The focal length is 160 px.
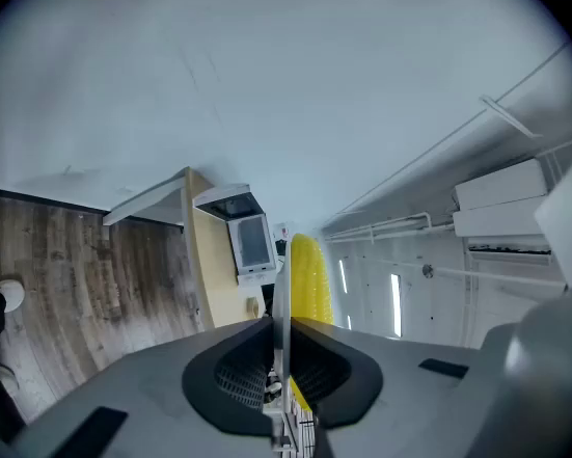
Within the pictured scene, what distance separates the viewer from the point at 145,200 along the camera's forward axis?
0.601 metres

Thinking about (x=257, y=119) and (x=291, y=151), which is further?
(x=291, y=151)

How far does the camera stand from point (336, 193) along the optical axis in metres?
1.484

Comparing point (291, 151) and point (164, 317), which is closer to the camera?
point (291, 151)

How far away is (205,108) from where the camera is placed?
0.340 m

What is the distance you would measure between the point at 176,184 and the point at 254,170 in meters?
0.381

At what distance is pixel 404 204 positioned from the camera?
2402 millimetres

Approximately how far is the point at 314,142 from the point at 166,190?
2.263 ft

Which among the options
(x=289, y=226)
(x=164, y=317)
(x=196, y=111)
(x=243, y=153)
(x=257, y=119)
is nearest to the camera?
(x=196, y=111)

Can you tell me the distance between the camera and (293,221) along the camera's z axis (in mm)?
2623

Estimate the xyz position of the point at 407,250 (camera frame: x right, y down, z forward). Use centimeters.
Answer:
(242.6, 39.4, 271.2)

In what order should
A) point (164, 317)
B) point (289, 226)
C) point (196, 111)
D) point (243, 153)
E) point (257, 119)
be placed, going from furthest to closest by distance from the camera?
point (289, 226) > point (164, 317) > point (243, 153) > point (257, 119) > point (196, 111)

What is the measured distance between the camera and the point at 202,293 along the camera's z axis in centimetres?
49.6

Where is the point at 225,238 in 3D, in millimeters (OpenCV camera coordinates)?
(-335, 50, 831)

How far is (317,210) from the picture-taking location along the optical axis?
2.134 meters

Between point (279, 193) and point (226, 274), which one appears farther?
point (279, 193)

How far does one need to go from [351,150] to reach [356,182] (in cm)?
57.3

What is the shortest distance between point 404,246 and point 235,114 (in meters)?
3.558

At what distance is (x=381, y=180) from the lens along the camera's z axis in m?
1.268

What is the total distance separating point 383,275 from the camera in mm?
3704

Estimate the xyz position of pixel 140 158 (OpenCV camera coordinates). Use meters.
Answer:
(-0.515, -0.269, 0.410)

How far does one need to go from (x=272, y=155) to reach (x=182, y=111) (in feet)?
1.347

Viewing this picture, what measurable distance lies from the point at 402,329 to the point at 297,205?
2656mm
